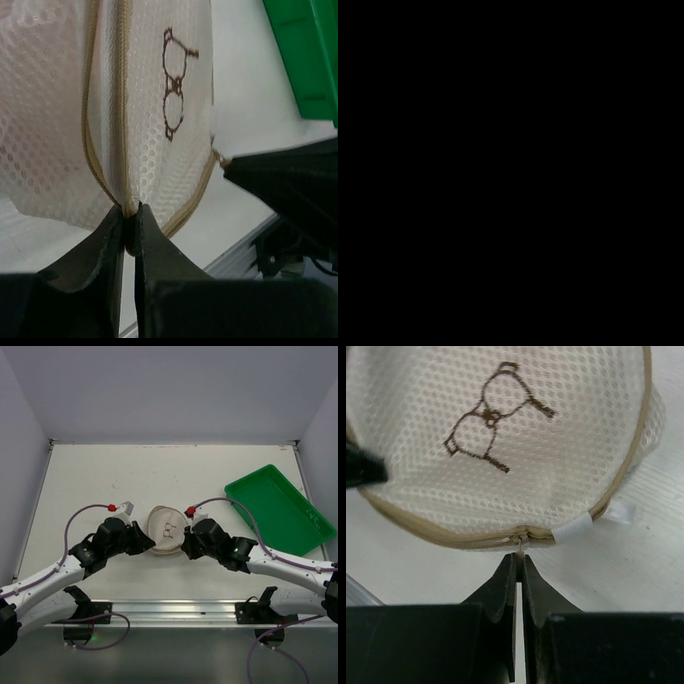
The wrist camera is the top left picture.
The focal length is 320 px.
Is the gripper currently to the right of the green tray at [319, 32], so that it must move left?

nope

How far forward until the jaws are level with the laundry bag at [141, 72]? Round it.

roughly 0.04m

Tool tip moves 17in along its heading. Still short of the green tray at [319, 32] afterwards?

nope

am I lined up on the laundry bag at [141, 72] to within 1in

nope

